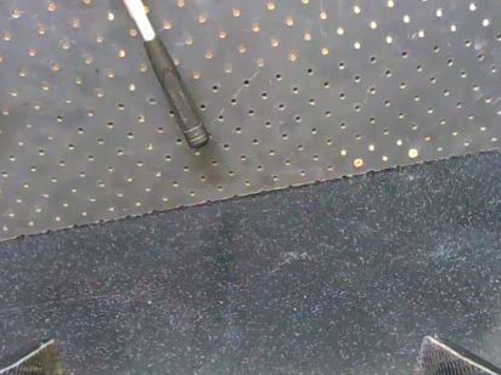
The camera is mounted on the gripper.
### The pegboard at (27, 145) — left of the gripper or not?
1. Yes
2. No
1. Yes

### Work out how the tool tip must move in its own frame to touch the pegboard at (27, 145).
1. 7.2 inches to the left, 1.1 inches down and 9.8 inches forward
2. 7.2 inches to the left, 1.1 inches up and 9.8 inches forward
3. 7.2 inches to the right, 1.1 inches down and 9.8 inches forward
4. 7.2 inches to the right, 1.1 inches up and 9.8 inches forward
1. 7.2 inches to the left, 1.1 inches down and 9.8 inches forward

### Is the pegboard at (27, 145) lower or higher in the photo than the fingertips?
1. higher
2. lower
1. higher

